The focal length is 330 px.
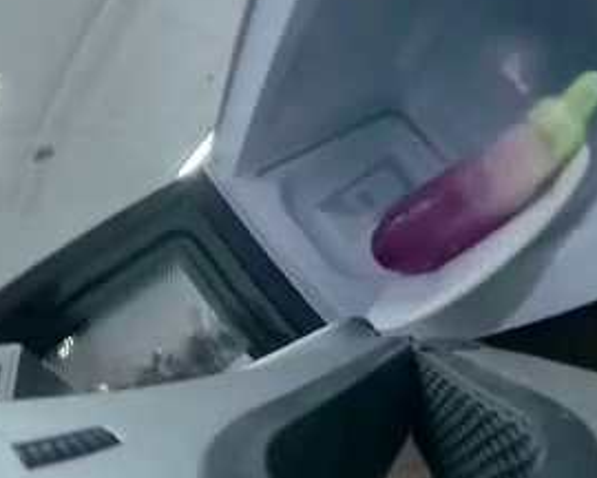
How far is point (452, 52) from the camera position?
318 mm

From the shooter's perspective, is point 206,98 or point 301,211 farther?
point 206,98

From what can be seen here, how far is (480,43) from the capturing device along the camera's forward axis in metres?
0.288

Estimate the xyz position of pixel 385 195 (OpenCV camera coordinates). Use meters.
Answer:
(0.101, -0.050, 0.386)

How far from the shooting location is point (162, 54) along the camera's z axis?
10.026ft

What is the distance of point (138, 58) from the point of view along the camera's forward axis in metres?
2.929

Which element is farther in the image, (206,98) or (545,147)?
(206,98)

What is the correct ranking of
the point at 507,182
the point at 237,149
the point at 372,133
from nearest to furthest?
the point at 507,182
the point at 237,149
the point at 372,133

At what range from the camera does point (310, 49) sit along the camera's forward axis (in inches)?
7.72

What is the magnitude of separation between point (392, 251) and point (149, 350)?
0.667 ft

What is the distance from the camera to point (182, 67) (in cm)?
338.6

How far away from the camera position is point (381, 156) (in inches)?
15.81

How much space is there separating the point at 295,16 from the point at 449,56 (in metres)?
0.260

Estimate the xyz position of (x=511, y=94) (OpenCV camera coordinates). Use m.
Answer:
(0.235, -0.161, 0.300)

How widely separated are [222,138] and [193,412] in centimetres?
24.2

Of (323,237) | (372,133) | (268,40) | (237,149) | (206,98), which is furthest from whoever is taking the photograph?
(206,98)

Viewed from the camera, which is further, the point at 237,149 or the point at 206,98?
the point at 206,98

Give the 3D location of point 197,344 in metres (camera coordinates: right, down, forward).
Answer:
(-0.081, 0.084, 0.280)

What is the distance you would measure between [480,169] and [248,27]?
158mm

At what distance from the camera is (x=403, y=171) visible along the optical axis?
1.340 ft

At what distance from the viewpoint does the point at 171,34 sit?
9.472ft

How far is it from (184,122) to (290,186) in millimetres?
4408

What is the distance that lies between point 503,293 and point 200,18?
363.0 cm
